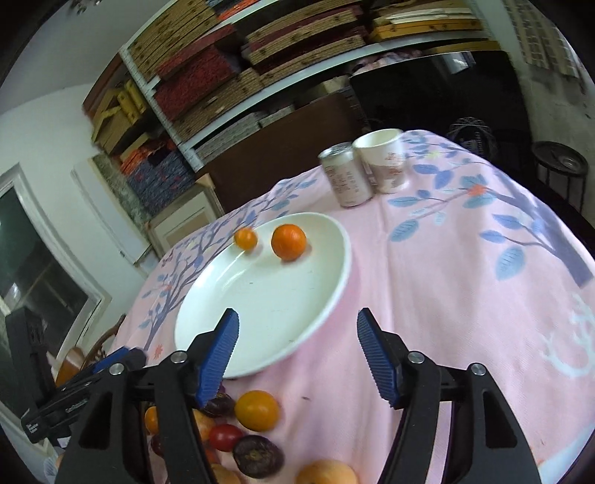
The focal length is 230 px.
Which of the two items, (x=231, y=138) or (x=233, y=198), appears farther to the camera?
(x=233, y=198)

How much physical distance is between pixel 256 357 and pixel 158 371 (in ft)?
0.55

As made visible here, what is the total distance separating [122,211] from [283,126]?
4.026 feet

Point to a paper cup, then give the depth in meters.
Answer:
[383, 160], 0.284 meters

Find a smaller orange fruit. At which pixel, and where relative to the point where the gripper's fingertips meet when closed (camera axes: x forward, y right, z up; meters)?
(245, 238), offset (0.225, -0.085, 0.060)

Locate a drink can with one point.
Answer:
(348,175)

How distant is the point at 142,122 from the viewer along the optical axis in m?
1.07

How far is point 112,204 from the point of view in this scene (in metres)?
1.16

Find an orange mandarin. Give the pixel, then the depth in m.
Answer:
(288, 241), 0.301 m

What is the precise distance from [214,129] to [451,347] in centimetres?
127.9

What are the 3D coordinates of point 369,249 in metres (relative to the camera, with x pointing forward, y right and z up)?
(0.262, 0.083, 0.005)

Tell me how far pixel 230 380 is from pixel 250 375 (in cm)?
2.8

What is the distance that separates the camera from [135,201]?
1.35m

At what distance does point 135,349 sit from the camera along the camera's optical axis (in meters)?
0.15

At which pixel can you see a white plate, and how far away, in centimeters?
[268, 320], 25.1 centimeters

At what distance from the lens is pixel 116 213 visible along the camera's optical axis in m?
1.18

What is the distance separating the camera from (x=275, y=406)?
15.7 cm

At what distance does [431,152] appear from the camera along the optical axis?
0.33 metres

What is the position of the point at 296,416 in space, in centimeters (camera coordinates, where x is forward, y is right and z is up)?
(15.6, -0.2, -13.5)

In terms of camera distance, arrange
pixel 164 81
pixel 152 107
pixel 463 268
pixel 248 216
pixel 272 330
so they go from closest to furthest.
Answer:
pixel 463 268
pixel 272 330
pixel 248 216
pixel 164 81
pixel 152 107

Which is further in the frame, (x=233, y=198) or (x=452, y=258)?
(x=233, y=198)

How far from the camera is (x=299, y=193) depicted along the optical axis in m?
0.48
